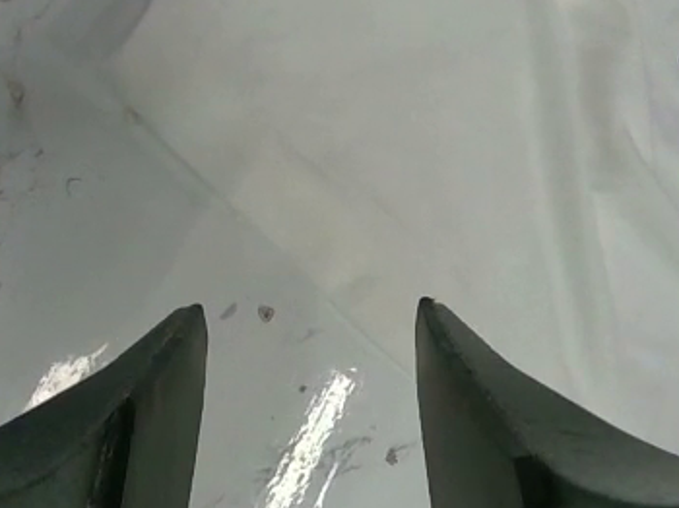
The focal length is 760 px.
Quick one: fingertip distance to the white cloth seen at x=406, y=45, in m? Approx. 0.116 m
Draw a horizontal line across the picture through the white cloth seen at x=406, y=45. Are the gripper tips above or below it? Below
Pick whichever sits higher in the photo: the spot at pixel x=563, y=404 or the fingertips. The fingertips
